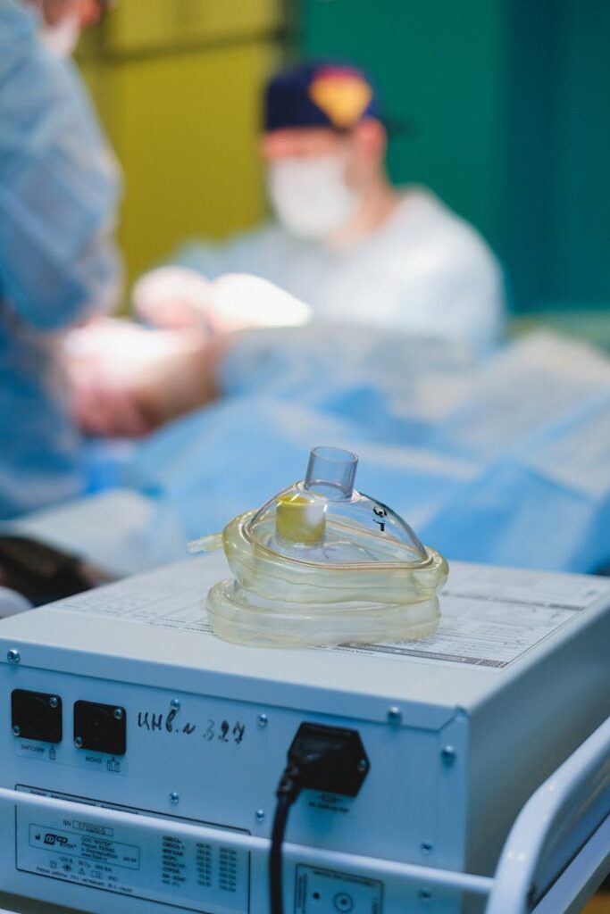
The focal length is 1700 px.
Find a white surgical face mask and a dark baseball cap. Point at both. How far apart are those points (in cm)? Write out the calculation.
White surgical face mask: pixel (311, 195), depth ~ 273.0 cm
Dark baseball cap: pixel (319, 98), depth ~ 265.2 cm
Gap across the image ~ 14.0 cm
Depth gap = 273.0 - 265.2 = 7.8 cm
Straight-line distance = sqrt(gap across the image**2 + depth gap**2) = sqrt(14.0**2 + 7.8**2) = 16.0 cm
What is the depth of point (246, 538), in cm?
139.2
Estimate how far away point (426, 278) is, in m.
2.642
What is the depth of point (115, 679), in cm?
134.6
